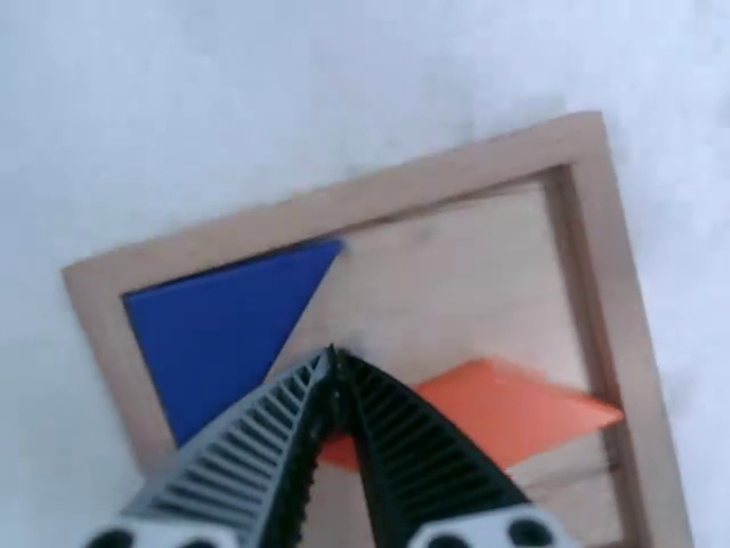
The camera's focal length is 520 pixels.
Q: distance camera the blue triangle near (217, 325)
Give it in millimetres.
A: approx. 109 millimeters
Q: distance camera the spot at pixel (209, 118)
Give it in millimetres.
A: approx. 99 millimeters
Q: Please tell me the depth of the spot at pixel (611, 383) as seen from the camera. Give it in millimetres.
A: approx. 119 millimeters
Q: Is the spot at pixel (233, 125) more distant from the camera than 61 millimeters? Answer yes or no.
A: yes
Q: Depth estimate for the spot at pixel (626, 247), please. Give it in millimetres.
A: approx. 109 millimeters
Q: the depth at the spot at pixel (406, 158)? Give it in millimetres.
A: approx. 105 millimeters
